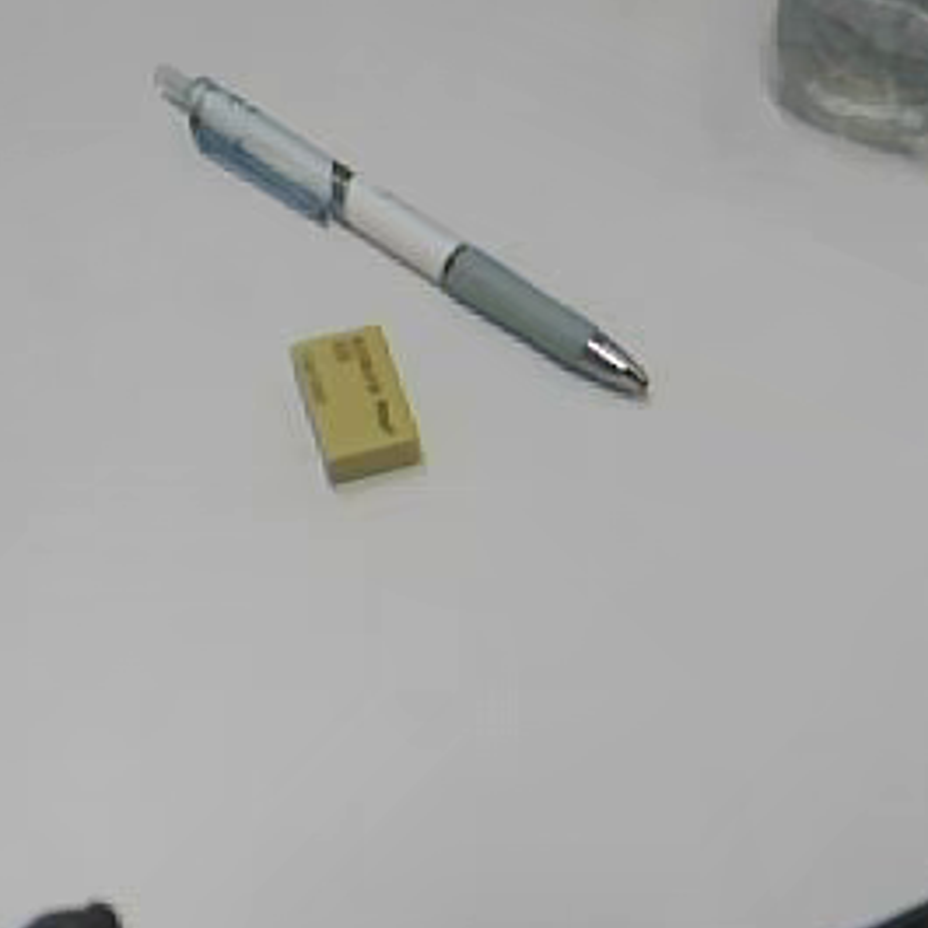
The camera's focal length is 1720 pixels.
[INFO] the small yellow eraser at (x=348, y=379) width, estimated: 0.022 metres
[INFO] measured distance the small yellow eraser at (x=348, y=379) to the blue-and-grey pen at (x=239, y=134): 0.078 metres
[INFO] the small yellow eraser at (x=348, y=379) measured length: 0.034 metres
